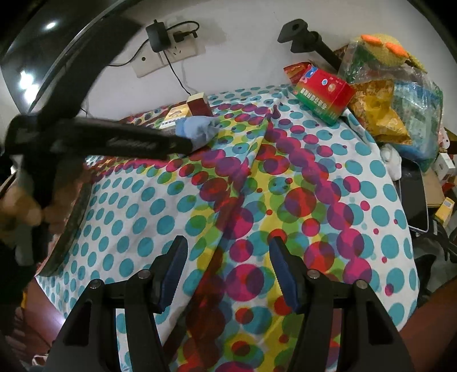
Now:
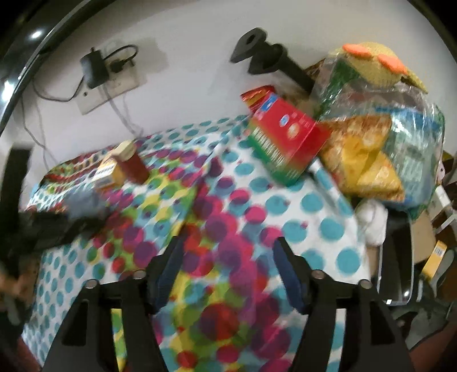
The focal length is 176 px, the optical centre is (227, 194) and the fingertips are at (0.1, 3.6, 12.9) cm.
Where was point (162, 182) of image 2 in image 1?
[231, 123]
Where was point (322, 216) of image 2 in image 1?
[355, 142]
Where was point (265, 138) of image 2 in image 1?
[311, 94]
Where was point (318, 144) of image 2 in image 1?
[348, 97]
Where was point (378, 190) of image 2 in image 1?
[391, 133]
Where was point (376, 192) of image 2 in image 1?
[390, 135]
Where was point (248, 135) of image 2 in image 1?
[296, 94]
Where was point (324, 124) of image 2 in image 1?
[351, 86]
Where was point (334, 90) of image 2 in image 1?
[356, 67]
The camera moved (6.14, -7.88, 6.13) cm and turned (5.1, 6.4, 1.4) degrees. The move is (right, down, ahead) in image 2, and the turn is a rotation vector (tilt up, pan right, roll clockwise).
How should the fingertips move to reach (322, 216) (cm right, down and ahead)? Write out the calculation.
Same point in image 1: (355, 142)
Lens distortion: too large to triangulate
Depth by eye ~ 15.1 cm
Right of the camera ~ 9.1 cm
Down from the camera ~ 2.1 cm
From the fingertips = (right, down, depth) - fingertips = (9.1, 2.1, 15.1) - (0.1, 3.6, 12.9) = (9.0, -1.5, 2.2) cm
Is that point where the fingertips would close? no
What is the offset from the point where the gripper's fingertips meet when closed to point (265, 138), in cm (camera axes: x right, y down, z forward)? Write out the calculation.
Same point in image 1: (311, 94)
Lens distortion: too large to triangulate
Depth by eye ~ 19.6 cm
Right of the camera ~ 4.5 cm
Down from the camera ~ -6.5 cm
From the fingertips = (right, down, depth) - fingertips = (4.5, -6.5, 19.6) - (0.1, 3.6, 12.9) = (4.4, -10.1, 6.7) cm
Is that point where the fingertips would close? no
